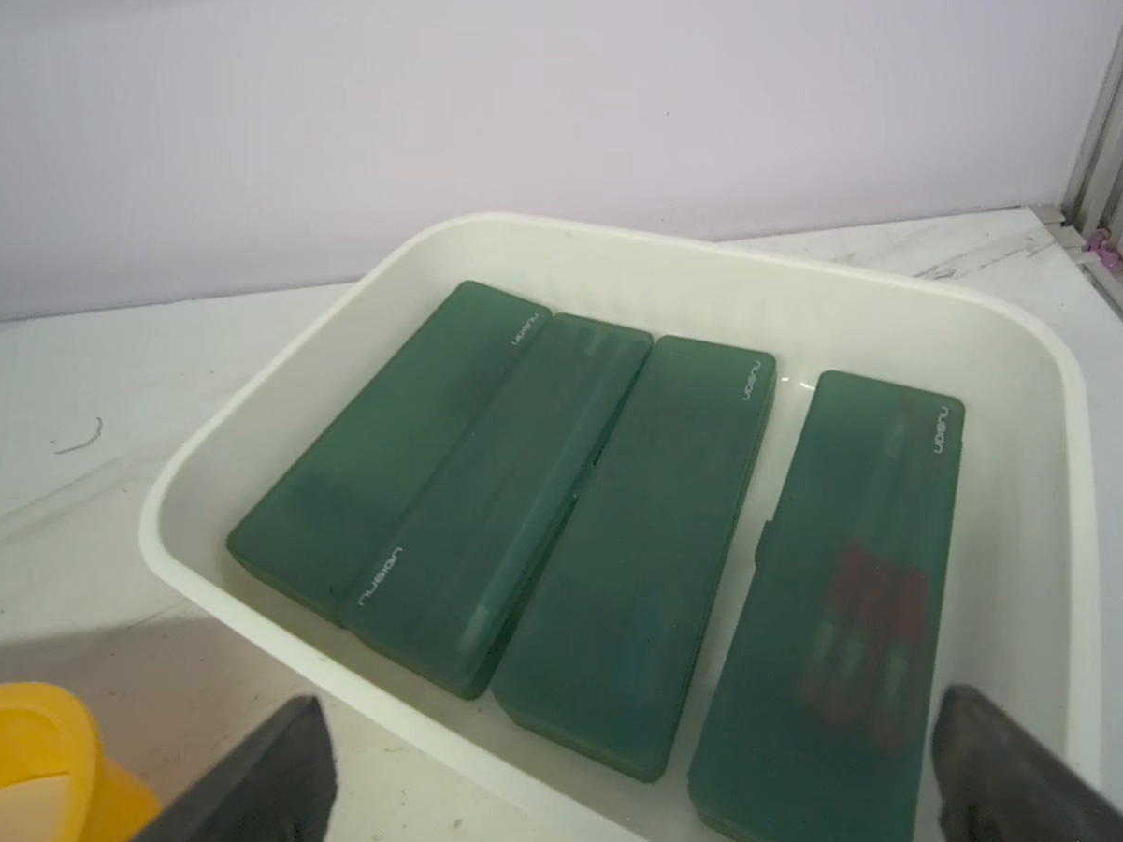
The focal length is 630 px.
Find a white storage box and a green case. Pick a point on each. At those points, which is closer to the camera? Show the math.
White storage box: at (923, 335), depth ≈ 30.6 cm
Green case: at (598, 662), depth ≈ 24.3 cm
Comparison: 24.3 < 30.6
Closer to the camera: green case
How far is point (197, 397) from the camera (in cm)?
42.5
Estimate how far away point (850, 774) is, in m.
0.209
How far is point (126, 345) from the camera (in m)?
0.478
